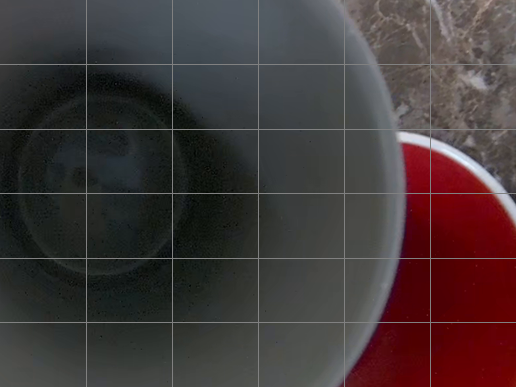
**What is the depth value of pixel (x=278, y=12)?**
7.9 cm

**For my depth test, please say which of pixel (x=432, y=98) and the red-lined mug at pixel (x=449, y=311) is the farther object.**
pixel (x=432, y=98)

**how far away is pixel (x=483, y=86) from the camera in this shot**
26.4 cm

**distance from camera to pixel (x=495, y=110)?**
26.4 cm

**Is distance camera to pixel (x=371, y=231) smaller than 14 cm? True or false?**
true

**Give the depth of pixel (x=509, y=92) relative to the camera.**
26.8 cm

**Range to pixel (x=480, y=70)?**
26.5 cm

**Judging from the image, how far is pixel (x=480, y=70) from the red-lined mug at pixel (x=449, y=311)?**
14.1 cm

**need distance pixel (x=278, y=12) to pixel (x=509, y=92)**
22.5 cm

